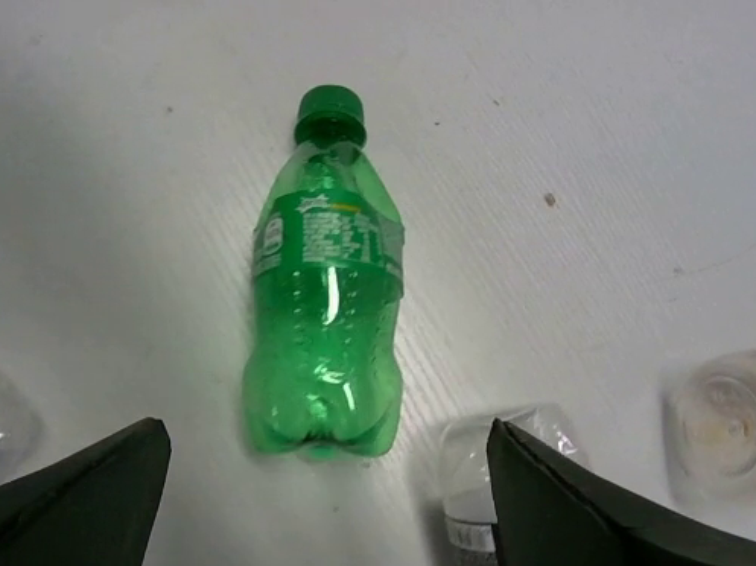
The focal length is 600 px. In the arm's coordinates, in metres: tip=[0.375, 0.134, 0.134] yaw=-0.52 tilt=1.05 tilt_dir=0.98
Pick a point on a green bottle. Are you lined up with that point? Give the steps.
Green bottle: at (323, 379)
Going straight down, the gripper lands at: (311, 444)
Gap right in the picture ≈ 0.004 m
Gap up in the picture ≈ 0.024 m
Picture right, in the arm's axes = (cos(yaw), sin(yaw)) = (cos(-0.52), sin(-0.52)) = (0.868, -0.497)
Picture up, in the arm's axes = (-sin(yaw), cos(yaw)) = (0.497, 0.868)
Move = gap right × picture right + gap up × picture up = 0.004 × (0.868, -0.497) + 0.024 × (0.497, 0.868) = (0.015, 0.019) m
Target = tip + move = (0.375, 0.134) + (0.015, 0.019) = (0.390, 0.153) m
Length of the move = √(0.015² + 0.019²) = 0.024 m
Lined up (within 0.02 m)? 0.024 ≥ 0.02, so no
